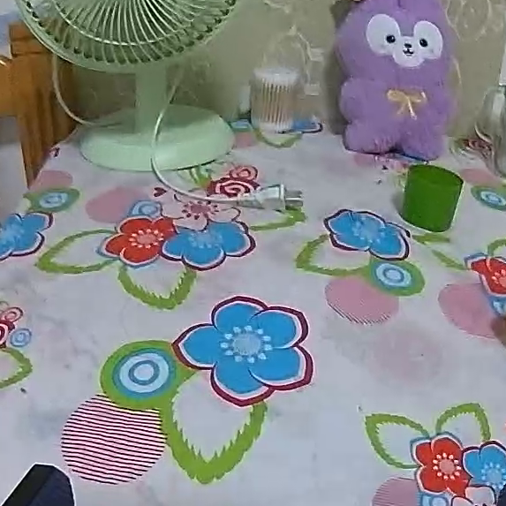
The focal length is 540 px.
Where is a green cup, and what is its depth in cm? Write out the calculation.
Location: (430, 188)
Edges: (403, 190), (457, 204)
Size in pixels = √((457 - 403)² + (204 - 190)²) = 56 px
Real size ≈ 5.0 cm
Distance from the camera = focal length · real size / size in pixels = 540 · 5.0 / 56 = 48.2 cm
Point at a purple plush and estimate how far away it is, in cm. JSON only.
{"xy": [396, 36], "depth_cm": 54.5}
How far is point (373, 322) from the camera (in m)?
0.366
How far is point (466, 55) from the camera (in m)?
0.629
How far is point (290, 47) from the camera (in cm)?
61.9
